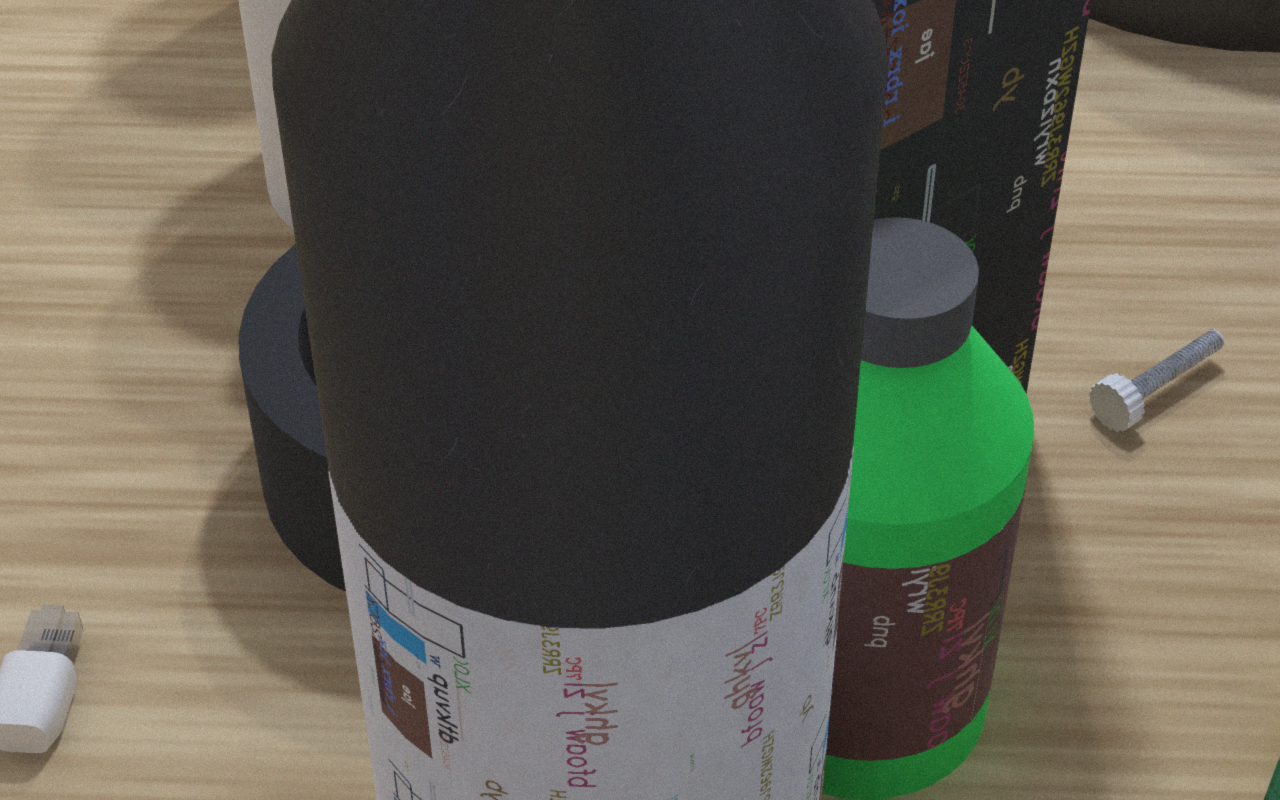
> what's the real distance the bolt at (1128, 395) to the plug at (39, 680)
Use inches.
11.1
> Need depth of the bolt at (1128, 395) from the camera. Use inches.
22.9
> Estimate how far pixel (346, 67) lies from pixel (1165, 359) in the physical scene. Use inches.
13.9
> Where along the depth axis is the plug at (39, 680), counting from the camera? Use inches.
20.3
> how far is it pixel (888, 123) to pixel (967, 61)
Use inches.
0.9
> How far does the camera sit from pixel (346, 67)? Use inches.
11.6
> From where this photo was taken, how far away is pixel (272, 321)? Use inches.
21.7
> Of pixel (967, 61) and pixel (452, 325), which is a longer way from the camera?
pixel (967, 61)
